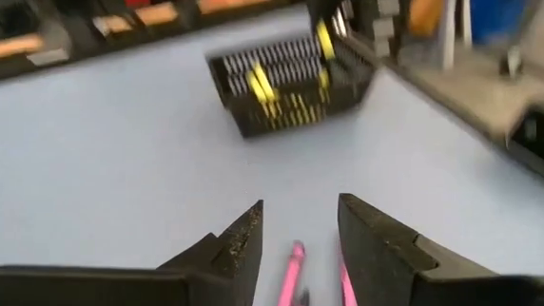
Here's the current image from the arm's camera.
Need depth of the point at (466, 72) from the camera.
Approximately 165.4 cm.
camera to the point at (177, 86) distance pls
Somewhere near 39.7 cm.
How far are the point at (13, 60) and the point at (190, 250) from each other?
Approximately 58.8 cm.
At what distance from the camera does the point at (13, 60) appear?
Depth: 47.2 cm.
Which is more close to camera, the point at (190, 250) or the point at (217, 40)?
The closer one is the point at (190, 250).
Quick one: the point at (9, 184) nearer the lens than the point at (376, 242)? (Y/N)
N
